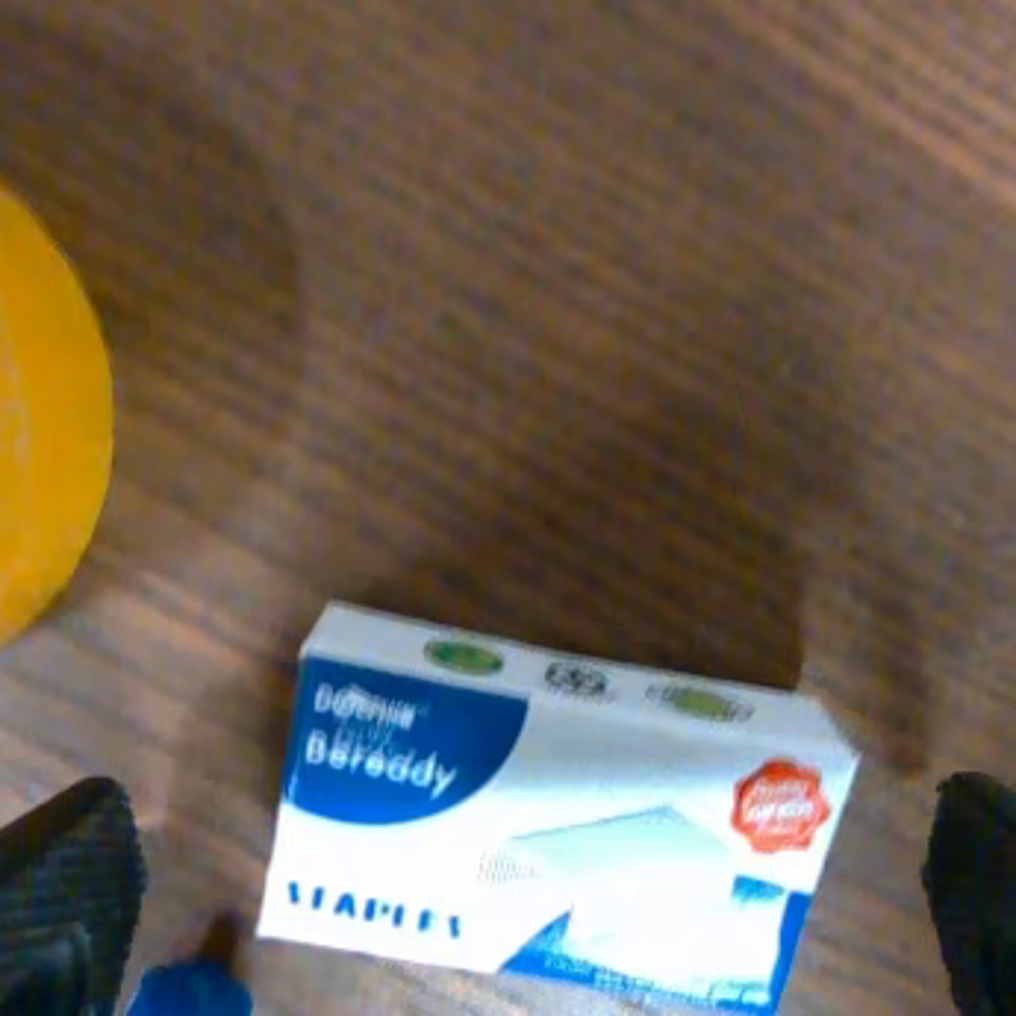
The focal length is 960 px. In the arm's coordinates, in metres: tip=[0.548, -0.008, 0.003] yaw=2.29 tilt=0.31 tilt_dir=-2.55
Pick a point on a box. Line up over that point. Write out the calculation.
Box: pixel (561, 811)
Spot straight below the gripper: (536, 827)
Gap right in the picture ≈ 0.002 m
Gap up in the picture ≈ 0.006 m
Picture right, in the arm's axes = (cos(yaw), sin(yaw)) = (cos(2.29), sin(2.29)) = (-0.659, 0.752)
Picture up, in the arm's axes = (-sin(yaw), cos(yaw)) = (-0.752, -0.659)
Move = gap right × picture right + gap up × picture up = 0.002 × (-0.659, 0.752) + 0.006 × (-0.752, -0.659) = (-0.006, -0.002) m
Goal = tip + move = (0.548, -0.008) + (-0.006, -0.002) = (0.542, -0.010) m
Length of the move = √((-0.006)² + (-0.002)²) = 0.006 m
Lined up already (within 0.02 m)? 0.006 < 0.02, so yes
